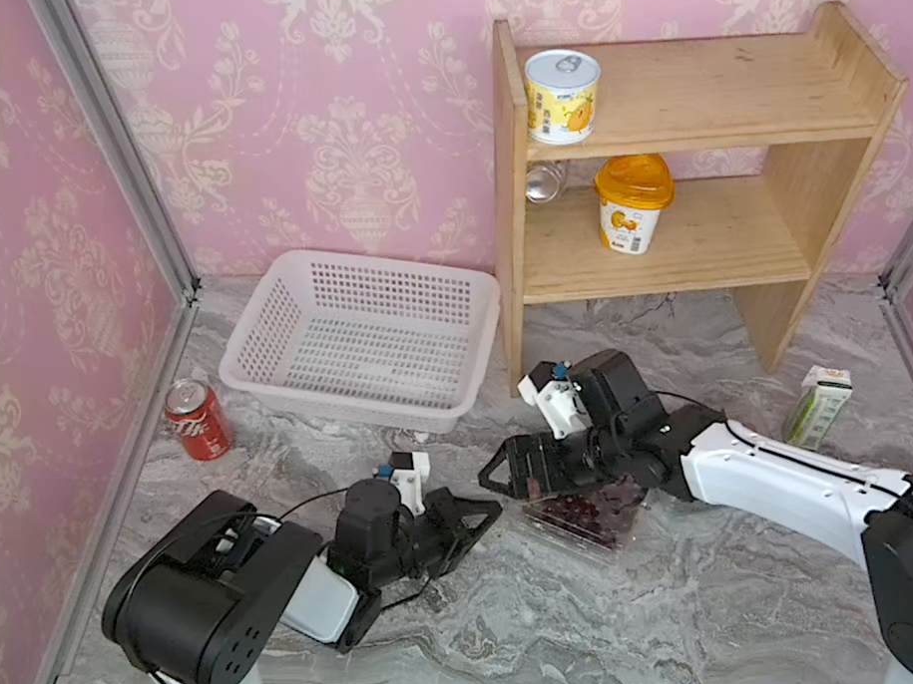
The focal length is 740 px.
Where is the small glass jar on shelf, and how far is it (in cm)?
(544, 178), 96.4 cm
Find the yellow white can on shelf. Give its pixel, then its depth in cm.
(562, 103), 72.4 cm
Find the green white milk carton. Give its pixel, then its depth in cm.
(825, 391), 92.6 cm
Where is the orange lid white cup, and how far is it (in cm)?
(632, 191), 89.4 cm
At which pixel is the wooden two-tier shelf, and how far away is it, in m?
(661, 169), 0.910 m
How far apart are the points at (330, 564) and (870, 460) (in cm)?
73.3
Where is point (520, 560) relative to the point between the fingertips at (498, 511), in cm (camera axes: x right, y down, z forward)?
2.7, 6.6, 1.7
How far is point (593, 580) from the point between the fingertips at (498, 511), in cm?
14.5
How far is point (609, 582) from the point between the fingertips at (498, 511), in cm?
16.2
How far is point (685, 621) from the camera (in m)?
0.876
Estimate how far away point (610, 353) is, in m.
0.742
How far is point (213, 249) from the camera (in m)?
1.225
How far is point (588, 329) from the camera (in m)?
1.170
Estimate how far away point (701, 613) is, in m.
0.885
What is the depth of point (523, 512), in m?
0.947
